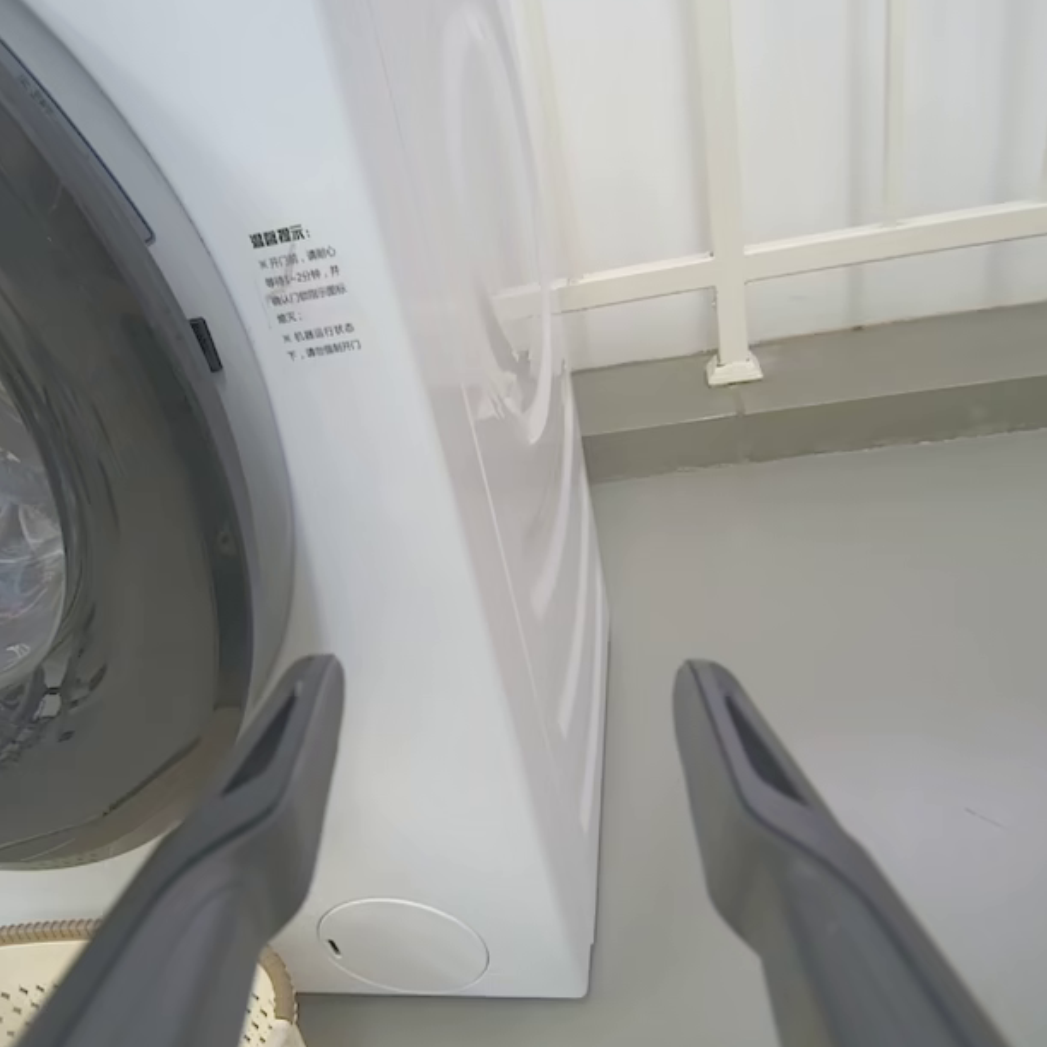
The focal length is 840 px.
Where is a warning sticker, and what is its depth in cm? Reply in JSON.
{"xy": [300, 260], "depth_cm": 29.7}
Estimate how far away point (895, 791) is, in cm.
66.2
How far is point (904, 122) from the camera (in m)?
1.047
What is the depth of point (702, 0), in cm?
97.6
